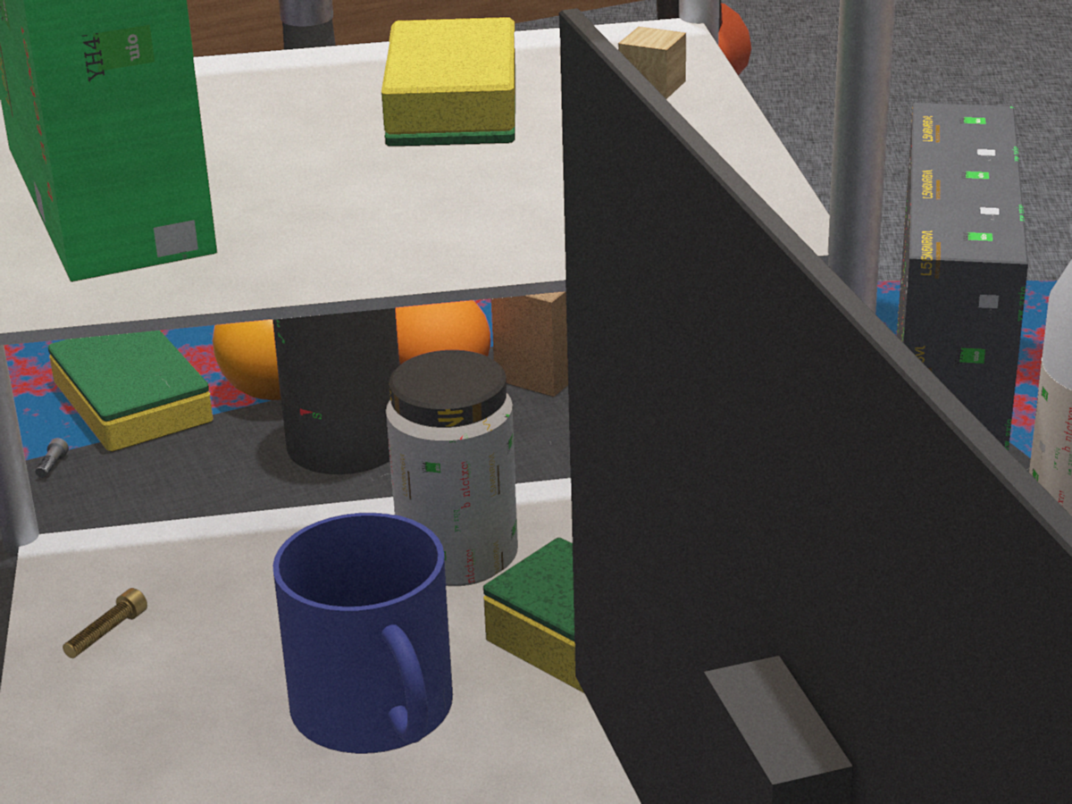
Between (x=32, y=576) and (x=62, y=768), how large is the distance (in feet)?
0.58

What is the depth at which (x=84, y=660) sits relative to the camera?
1.08 meters

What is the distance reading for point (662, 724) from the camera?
2.549 ft

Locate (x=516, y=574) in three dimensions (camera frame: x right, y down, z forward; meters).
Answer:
(-0.010, 0.093, 1.075)

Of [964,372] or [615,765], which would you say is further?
[615,765]

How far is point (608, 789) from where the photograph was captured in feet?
3.22

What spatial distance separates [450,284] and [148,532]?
0.43 metres

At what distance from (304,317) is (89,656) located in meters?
0.24

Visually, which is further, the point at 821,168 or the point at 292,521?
the point at 821,168

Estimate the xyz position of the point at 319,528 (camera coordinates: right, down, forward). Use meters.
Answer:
(-0.112, 0.065, 1.030)

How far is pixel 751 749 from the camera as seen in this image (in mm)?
588

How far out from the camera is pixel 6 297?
82.3 cm

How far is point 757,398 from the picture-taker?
60.9 centimetres

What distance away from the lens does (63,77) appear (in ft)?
2.59

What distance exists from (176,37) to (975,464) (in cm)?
44.1

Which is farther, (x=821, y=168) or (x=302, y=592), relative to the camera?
(x=821, y=168)

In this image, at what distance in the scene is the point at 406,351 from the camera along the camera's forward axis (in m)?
1.30
